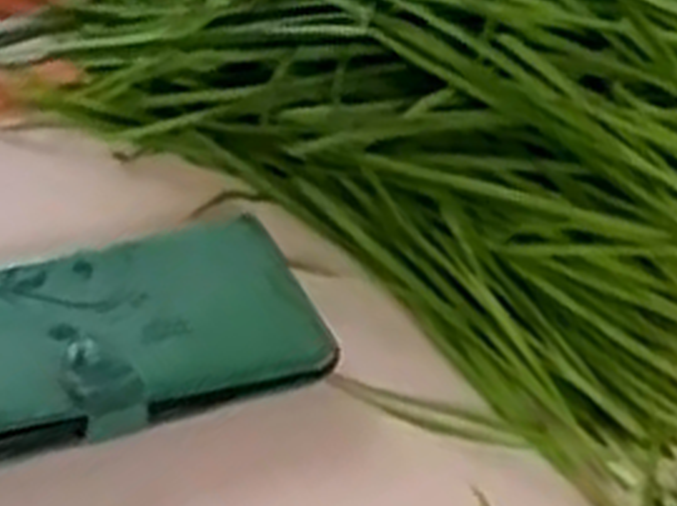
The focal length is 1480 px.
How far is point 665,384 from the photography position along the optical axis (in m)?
0.501

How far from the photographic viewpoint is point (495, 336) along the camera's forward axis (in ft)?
1.700

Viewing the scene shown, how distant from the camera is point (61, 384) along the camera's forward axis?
18.08 inches

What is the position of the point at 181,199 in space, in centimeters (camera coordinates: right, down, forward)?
(-6.0, -2.1, 56.5)

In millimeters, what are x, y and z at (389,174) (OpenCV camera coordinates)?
(18, -29, 536)

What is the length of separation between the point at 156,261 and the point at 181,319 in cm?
3.0

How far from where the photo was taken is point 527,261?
0.518m

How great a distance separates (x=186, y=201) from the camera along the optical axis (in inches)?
22.28

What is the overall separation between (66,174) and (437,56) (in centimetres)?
14.9

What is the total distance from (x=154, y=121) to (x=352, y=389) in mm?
145

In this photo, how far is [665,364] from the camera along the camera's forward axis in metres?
0.502

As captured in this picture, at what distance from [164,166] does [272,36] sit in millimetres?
66

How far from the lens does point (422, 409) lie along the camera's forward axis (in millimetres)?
498

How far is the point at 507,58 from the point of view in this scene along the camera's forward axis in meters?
0.528

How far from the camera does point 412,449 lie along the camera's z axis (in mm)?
487

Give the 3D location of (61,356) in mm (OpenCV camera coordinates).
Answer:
(-88, 33, 468)

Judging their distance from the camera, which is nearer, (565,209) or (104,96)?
(565,209)

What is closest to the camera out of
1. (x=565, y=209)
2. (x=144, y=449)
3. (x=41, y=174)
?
(x=144, y=449)

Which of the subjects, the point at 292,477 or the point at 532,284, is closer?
the point at 292,477

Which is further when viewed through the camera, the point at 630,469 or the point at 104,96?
the point at 104,96

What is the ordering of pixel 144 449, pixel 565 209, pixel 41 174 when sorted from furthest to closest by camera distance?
pixel 41 174, pixel 565 209, pixel 144 449

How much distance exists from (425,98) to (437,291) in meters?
0.069

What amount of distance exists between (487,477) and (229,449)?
3.29 inches
